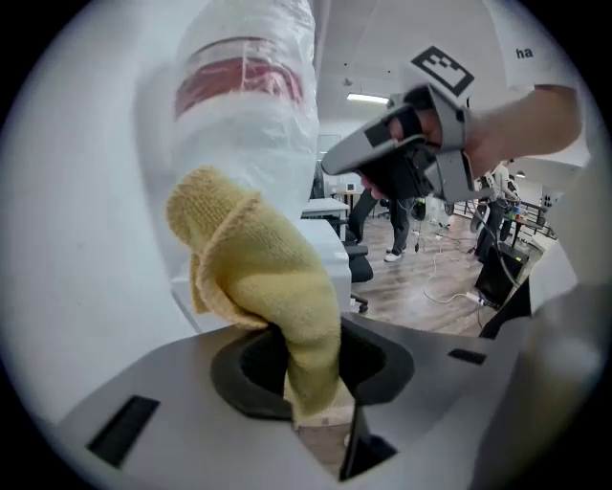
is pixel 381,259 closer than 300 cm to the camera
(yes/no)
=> Yes.
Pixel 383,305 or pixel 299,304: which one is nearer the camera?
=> It looks like pixel 299,304 is nearer.
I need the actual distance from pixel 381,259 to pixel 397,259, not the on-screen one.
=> My estimate is 20.9 cm.
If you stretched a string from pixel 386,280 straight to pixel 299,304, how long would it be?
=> Straight line: 152.6 cm.
